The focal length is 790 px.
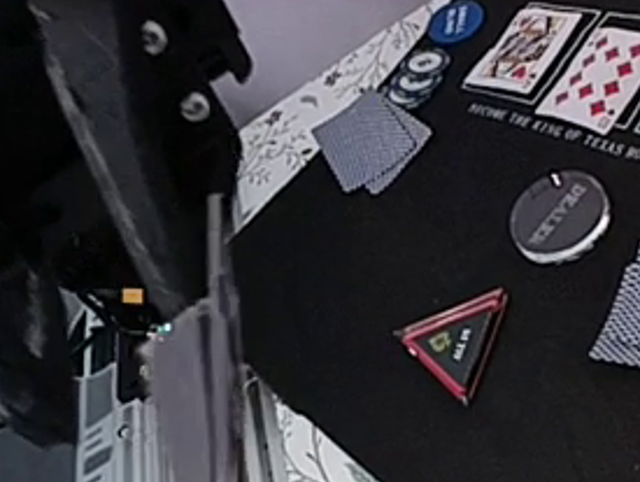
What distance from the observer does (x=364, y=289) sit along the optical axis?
19.74 inches

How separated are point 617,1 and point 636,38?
54 mm

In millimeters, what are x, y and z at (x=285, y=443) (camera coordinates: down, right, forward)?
(121, -20, 465)

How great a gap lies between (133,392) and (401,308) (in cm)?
21.9

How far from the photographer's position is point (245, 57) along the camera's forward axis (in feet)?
0.635

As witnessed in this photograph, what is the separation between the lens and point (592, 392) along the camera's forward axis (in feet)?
1.210

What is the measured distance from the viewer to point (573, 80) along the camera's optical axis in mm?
507

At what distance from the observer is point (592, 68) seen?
0.502 m

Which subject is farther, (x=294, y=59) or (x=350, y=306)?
(x=294, y=59)

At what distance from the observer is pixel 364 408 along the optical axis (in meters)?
0.443

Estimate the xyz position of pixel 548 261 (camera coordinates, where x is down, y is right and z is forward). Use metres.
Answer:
(0.011, 0.128, 0.433)

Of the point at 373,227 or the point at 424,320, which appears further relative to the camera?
the point at 373,227

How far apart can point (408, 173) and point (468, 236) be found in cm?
8.5

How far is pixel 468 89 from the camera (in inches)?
22.33

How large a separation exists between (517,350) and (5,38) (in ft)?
1.072

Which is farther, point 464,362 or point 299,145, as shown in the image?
point 299,145

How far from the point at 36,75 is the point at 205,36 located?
0.144 feet

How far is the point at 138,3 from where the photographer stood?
5.71 inches

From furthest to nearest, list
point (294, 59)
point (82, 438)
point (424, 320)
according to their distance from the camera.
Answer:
point (294, 59) > point (82, 438) > point (424, 320)

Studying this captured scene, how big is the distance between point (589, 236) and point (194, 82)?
30.1 cm

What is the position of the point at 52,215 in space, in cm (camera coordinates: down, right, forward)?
(-0.6, -5.9, 16.8)

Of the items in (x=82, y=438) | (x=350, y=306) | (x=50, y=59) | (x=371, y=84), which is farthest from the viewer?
(x=371, y=84)

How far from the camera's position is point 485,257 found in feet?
1.520
